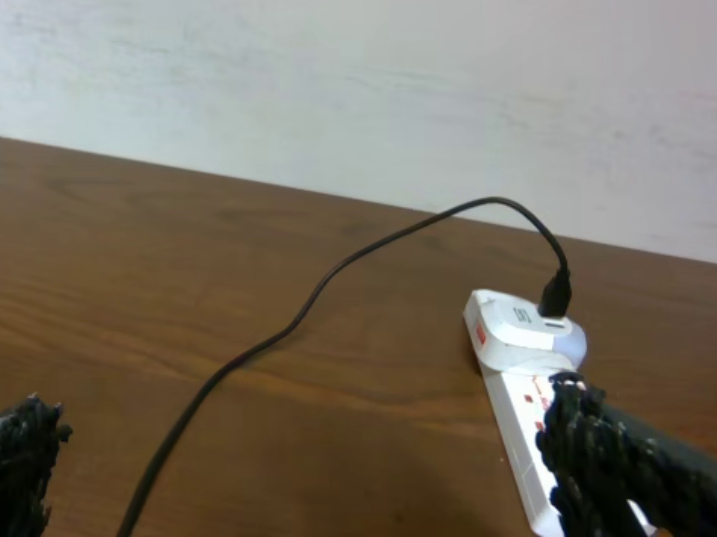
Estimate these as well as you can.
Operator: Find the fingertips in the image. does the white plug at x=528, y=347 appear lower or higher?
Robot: In the image, the white plug at x=528, y=347 appears higher than the fingertips.
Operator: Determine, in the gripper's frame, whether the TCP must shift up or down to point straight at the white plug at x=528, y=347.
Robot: It's down.
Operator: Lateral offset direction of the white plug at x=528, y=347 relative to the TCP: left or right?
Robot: Easy: right.
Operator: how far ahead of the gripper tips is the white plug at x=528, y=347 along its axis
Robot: I'd say 194 millimeters.
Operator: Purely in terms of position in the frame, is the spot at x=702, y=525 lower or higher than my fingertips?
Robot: In the frame, the spot at x=702, y=525 appears lower than the fingertips.
